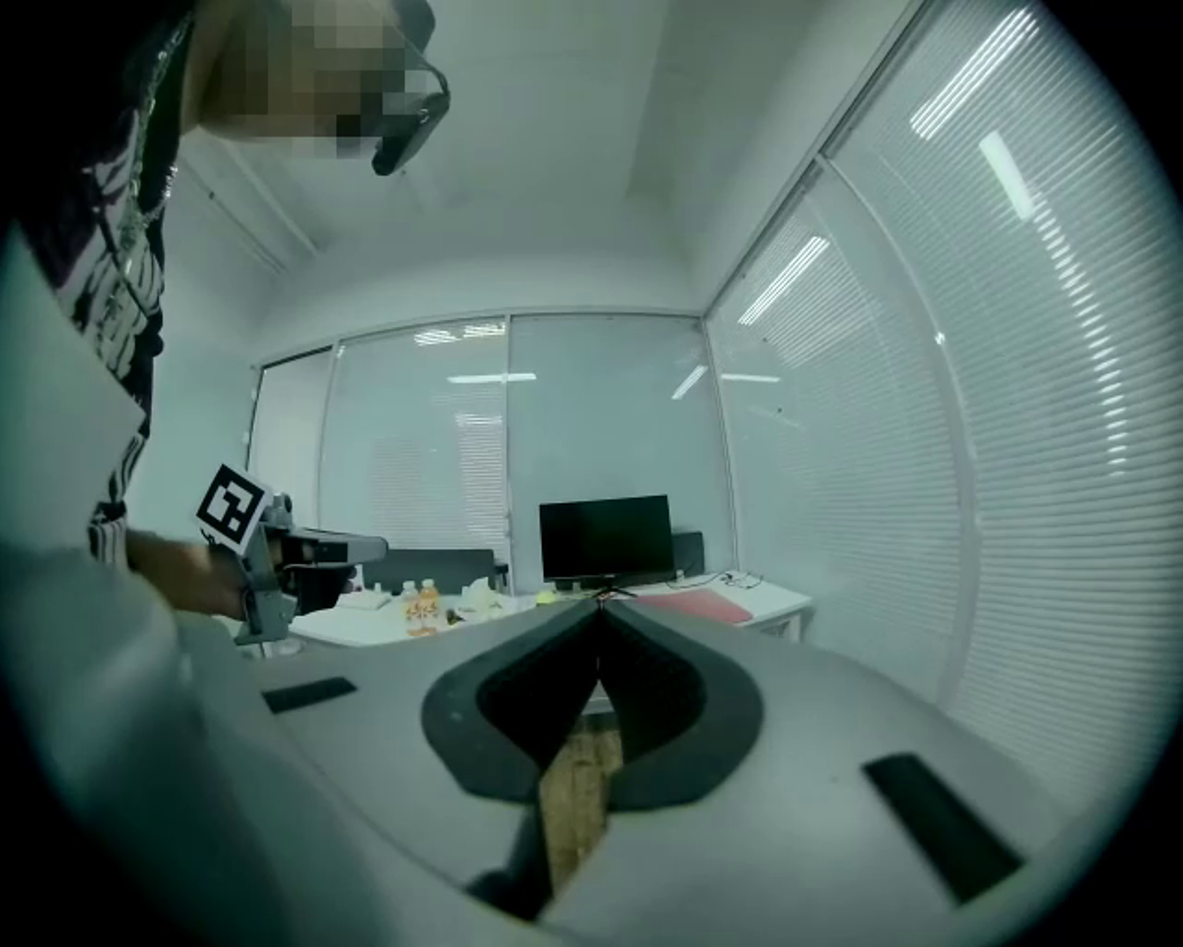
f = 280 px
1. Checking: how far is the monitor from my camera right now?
1.28 meters
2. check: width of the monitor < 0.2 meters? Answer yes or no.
No
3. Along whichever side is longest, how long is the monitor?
0.62 meters
